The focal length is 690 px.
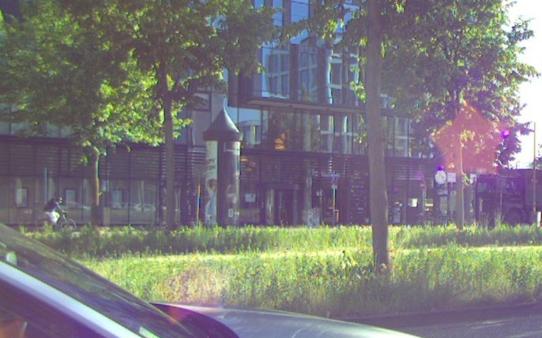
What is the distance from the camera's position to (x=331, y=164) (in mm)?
50876

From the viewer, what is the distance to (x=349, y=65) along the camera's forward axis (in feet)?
30.2

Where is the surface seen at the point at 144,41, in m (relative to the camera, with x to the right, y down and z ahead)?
(-3.22, -3.20, 18.88)

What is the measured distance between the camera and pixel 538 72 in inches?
904

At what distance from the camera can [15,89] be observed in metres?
30.2

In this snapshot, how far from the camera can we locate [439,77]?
69.3ft

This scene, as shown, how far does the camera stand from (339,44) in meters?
8.74

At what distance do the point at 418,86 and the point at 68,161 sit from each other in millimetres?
27039

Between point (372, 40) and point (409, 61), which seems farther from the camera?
point (409, 61)

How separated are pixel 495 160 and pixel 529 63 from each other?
16.5 metres

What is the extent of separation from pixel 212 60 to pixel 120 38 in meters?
2.53

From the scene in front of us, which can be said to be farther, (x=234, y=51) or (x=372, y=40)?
(x=234, y=51)

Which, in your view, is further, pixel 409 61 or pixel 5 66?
pixel 5 66

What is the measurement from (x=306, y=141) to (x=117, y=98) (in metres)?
21.5

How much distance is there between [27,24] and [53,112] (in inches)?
167

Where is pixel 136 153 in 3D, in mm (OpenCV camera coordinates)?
(-8265, -924, 45315)

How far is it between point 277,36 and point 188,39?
12.6 m

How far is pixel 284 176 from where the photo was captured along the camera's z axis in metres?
47.9

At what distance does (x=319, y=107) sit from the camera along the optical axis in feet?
168

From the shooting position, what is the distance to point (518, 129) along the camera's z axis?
36.9 metres

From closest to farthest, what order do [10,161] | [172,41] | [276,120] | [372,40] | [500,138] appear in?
[372,40] → [172,41] → [500,138] → [10,161] → [276,120]

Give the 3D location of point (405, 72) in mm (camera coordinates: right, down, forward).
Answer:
(4109, -2843, 20861)

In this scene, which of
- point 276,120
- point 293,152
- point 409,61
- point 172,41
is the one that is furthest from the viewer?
point 276,120
